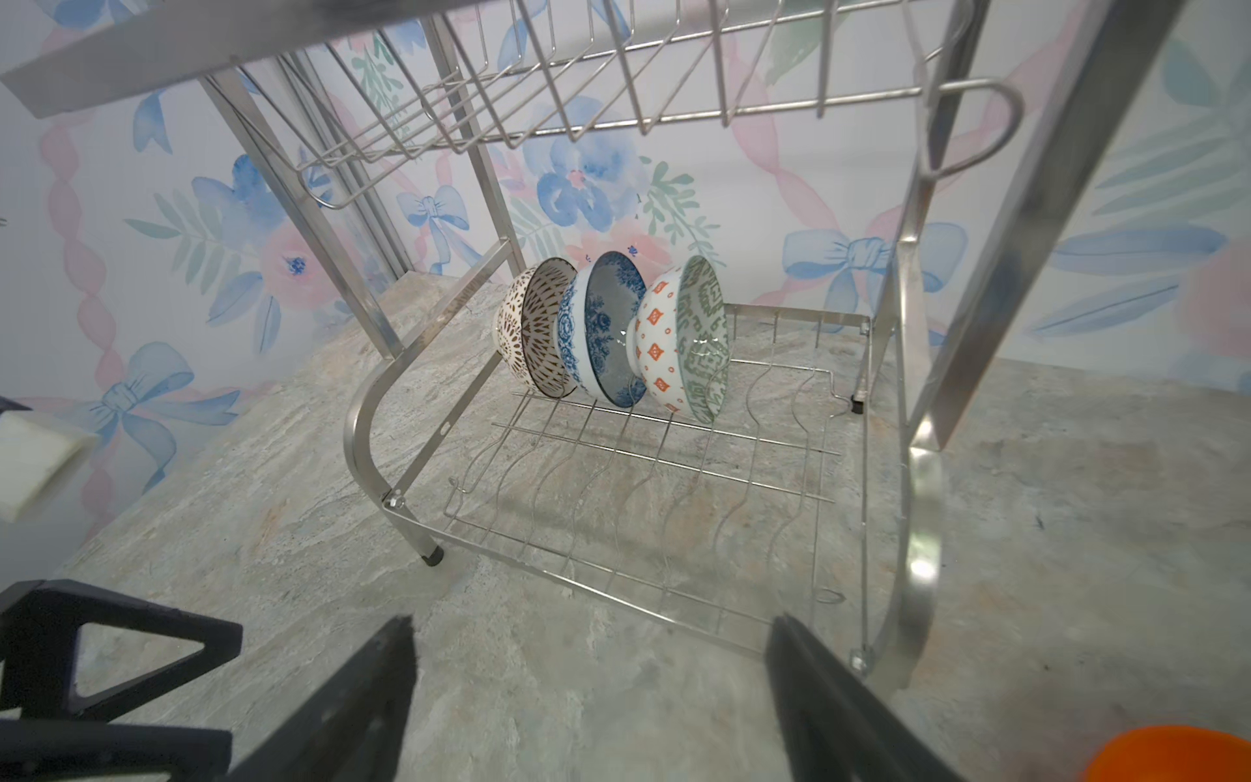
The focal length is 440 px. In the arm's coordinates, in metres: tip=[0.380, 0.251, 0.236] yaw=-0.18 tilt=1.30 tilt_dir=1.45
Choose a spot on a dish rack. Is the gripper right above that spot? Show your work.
Dish rack: pixel (364, 419)
Going straight down, the gripper lands: below the image
Gap right in the image ~ -0.177 m
Gap up in the image ~ 0.168 m
Image right, in the arm's axes = (cos(yaw), sin(yaw)) = (cos(-0.18), sin(-0.18)) = (0.984, -0.179)
Image up, in the arm's axes = (-sin(yaw), cos(yaw)) = (0.179, 0.984)
Move = gap right * image right + gap up * image up = -0.177 * (0.984, -0.179) + 0.168 * (0.179, 0.984) = (-0.144, 0.197) m
Target = tip + move = (0.380, 0.251) + (-0.144, 0.197) = (0.236, 0.448) m
Distance to move = sqrt((-0.144)**2 + 0.197**2) = 0.244 m
Lined up (within 0.02 m)? 0.244 >= 0.02, so no
